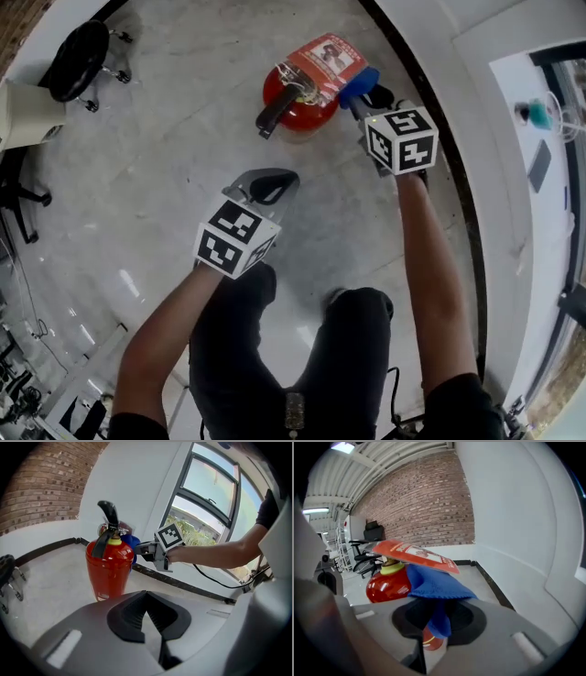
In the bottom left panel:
depth from camera for the cloth at pixel (133, 544)
Estimated at 9.2 inches.
Of the two, the surface at (181, 584) and the surface at (104, 569), which one is farther back?
The surface at (181, 584) is the farther one.
What's the difference between how far the surface at (138, 583) is and how far the extinguisher at pixel (110, 567) is from the camera?
Roughly 18.7 inches farther from the camera.
Along the camera's viewing axis, how much farther is the surface at (92, 507) than the surface at (87, 587)?
Roughly 8.4 inches.
Tell me how far into the scene the surface at (81, 558) sits, measured from the camera.
About 23.1 inches.
Is the surface at (141, 525) more than 10 inches from where the picture was taken? Return a boolean.
True
How far apart are the surface at (141, 525) and the cloth at pixel (133, 544) in real space, point to point?
Around 16.8 inches, point to point.
